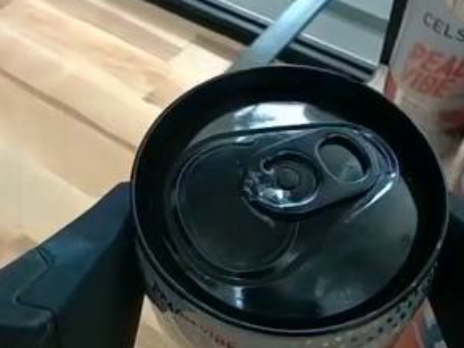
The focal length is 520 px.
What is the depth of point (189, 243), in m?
0.084
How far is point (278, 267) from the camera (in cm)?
8.1
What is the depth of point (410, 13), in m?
0.261
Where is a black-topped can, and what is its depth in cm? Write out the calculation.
Position in the image: (290, 191)
Opposite edges: (139, 239), (442, 239)
Size in pixels = 442 - 139 = 303 px
Actual size ≈ 4.9 cm
Distance = focal length * actual size / size in pixels = 520 * 4.9 / 303 = 8.4 cm
